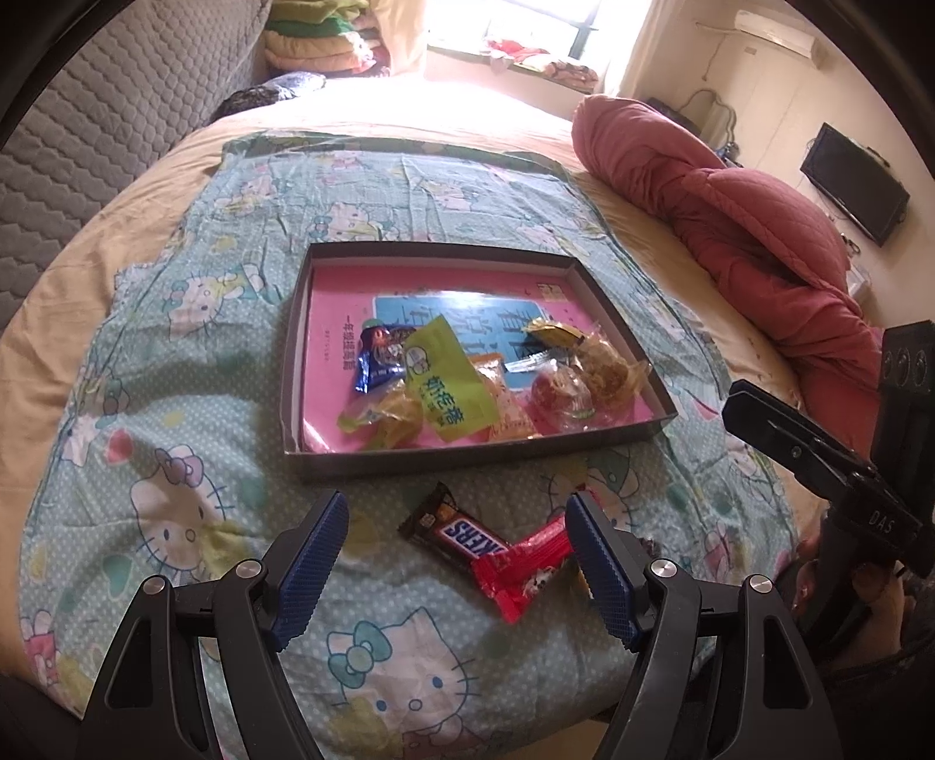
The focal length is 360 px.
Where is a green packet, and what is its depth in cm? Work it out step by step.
Position in the image: (447, 386)
Opposite edges: (412, 333), (474, 433)
Apparent size = √((474 - 412)² + (433 - 333)²) = 118 px
Actual size ≈ 7.6 cm
Distance = focal length × actual size / apparent size = 360 × 7.6 / 118 = 23.2 cm
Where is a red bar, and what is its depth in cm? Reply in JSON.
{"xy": [526, 570], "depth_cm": 17.0}
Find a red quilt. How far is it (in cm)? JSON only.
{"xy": [731, 222], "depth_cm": 53.8}
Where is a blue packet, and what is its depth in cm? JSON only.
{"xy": [377, 359], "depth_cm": 24.3}
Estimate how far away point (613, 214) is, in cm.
60.5
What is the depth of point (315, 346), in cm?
26.3
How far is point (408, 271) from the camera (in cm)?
34.2
